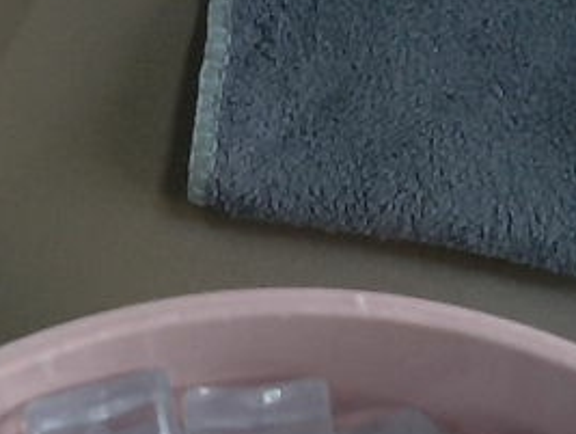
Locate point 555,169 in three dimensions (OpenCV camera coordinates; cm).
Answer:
(6.1, -1.1, 23.3)

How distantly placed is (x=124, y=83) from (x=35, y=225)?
4.0 cm

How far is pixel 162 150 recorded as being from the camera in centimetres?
23.9

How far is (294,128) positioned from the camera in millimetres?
232

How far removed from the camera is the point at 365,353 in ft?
0.516

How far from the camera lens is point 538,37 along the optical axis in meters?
0.243

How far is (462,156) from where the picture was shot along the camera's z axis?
23.1 cm

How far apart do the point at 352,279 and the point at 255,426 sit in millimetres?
79

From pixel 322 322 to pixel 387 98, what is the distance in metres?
0.097

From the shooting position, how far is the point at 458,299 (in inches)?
9.27

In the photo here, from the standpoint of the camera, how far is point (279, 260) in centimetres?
23.4

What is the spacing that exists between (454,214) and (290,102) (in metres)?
0.046

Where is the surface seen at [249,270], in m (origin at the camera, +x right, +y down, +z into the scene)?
(-0.009, 0.013, 0.233)

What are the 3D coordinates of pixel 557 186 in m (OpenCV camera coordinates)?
(0.062, -0.007, 0.232)

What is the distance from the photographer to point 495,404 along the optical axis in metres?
0.162

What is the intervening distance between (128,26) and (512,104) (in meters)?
0.093

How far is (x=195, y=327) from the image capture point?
0.483 ft

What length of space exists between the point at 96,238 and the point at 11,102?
39 mm
